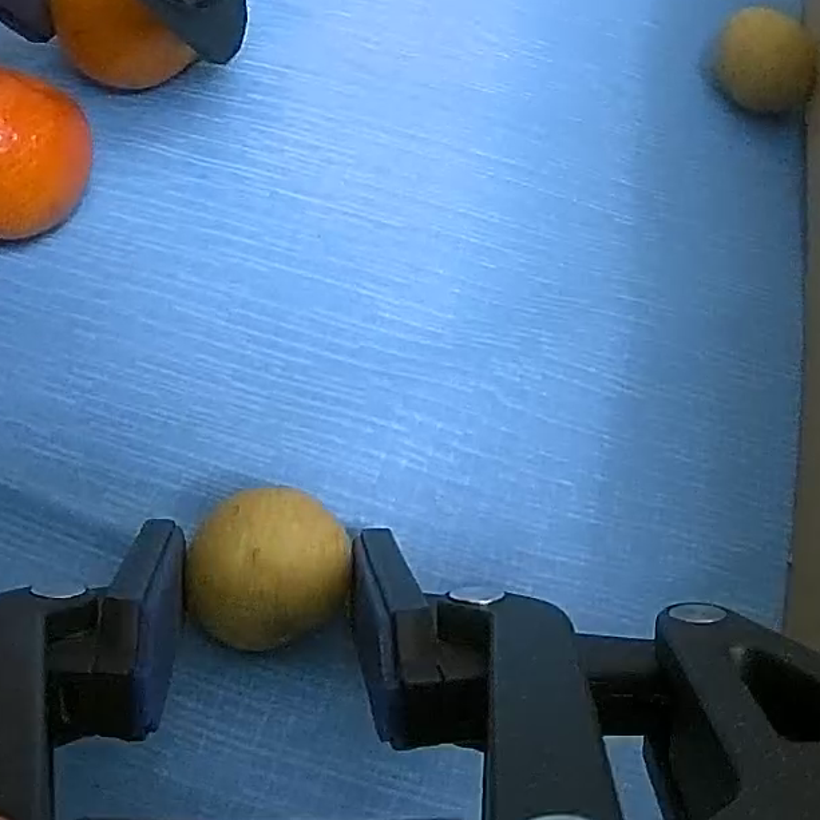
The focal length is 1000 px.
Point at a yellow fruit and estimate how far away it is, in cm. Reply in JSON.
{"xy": [268, 566], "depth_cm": 13.0}
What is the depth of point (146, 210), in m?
0.211
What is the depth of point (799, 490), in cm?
17.5
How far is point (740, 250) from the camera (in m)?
0.207
